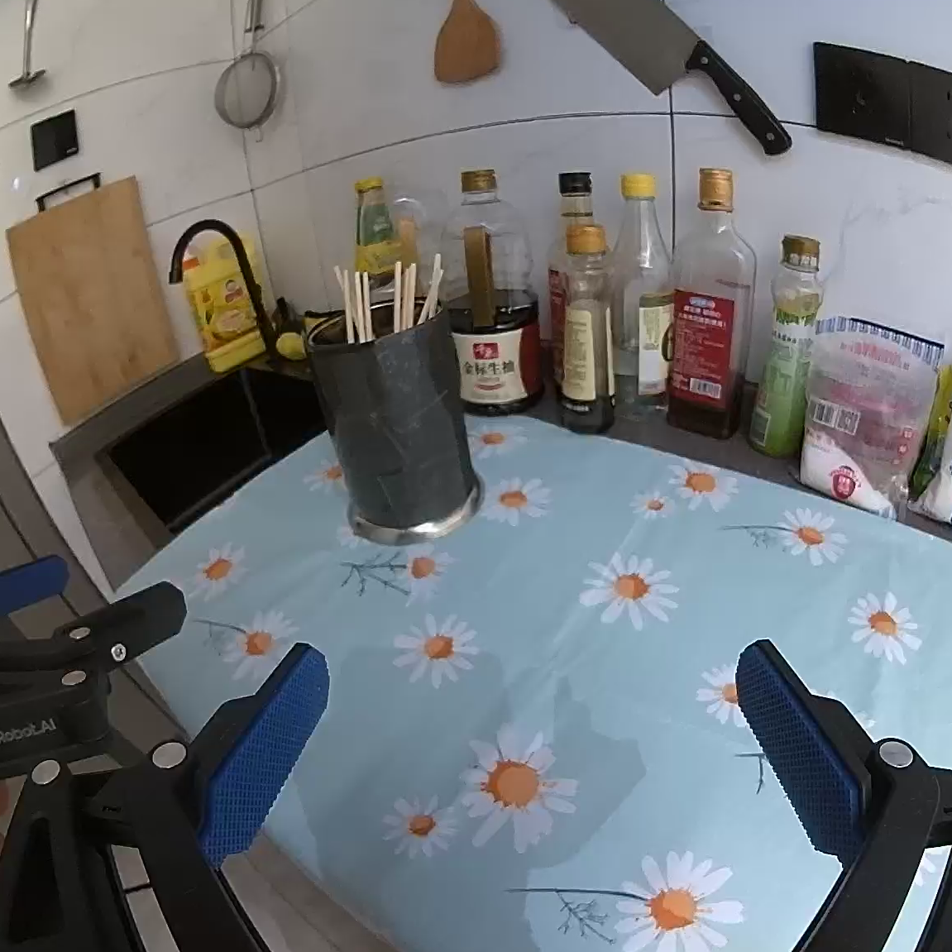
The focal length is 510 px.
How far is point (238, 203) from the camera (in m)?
0.737
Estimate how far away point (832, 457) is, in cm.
37.7
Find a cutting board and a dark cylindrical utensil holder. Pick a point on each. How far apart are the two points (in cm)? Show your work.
Cutting board: at (120, 299), depth ≈ 60.1 cm
Dark cylindrical utensil holder: at (391, 404), depth ≈ 32.7 cm
Offset across the image ≈ 65.3 cm
Depth offset = 60.1 − 32.7 = 27.4 cm
Distance = √(offset across the image² + depth offset²) = √(65.3² + 27.4²) = 70.8 cm
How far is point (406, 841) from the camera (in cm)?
21.2
